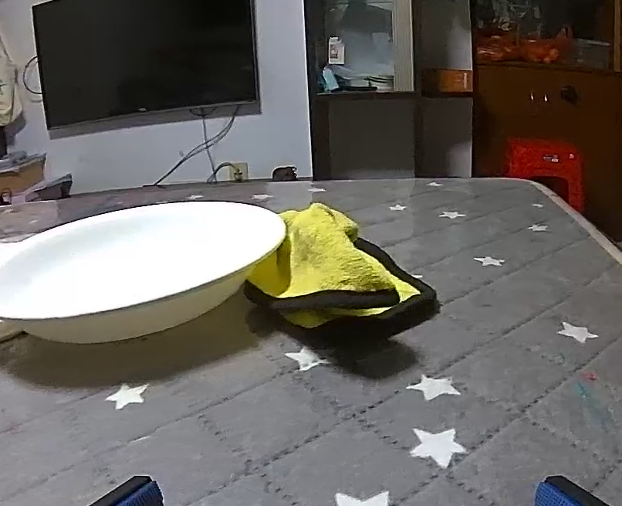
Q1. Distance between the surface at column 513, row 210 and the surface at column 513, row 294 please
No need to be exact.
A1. 0.2 metres

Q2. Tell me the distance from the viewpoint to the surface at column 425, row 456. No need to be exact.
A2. 0.2 metres

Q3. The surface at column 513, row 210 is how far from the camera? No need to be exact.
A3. 0.6 metres

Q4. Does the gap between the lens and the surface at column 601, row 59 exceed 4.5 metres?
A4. no

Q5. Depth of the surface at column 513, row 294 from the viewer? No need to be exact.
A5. 0.4 metres

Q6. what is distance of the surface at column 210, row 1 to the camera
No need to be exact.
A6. 2.3 metres

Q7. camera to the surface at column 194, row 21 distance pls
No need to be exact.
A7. 2.3 metres

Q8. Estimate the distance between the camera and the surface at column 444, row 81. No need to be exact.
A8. 2.1 metres

